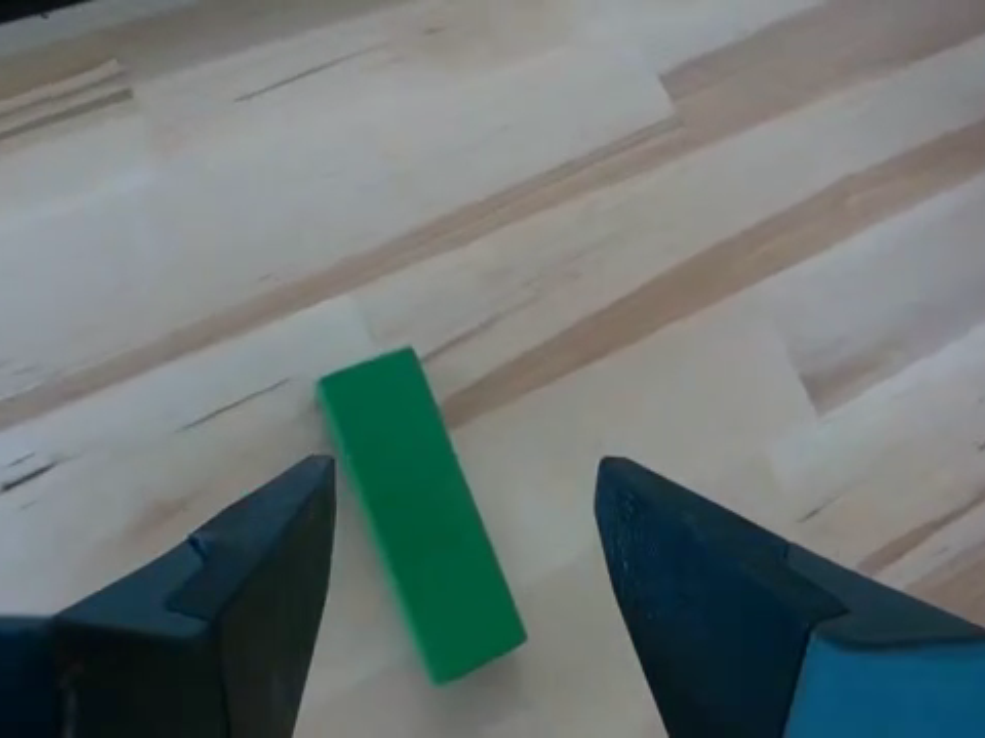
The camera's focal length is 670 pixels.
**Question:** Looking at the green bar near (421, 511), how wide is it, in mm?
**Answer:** 25mm

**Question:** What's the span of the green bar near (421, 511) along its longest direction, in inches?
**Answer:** 2.9in

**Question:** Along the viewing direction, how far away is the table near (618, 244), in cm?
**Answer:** 19.0cm

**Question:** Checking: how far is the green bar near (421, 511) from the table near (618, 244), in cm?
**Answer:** 9.6cm

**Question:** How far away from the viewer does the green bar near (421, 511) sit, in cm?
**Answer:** 15.3cm

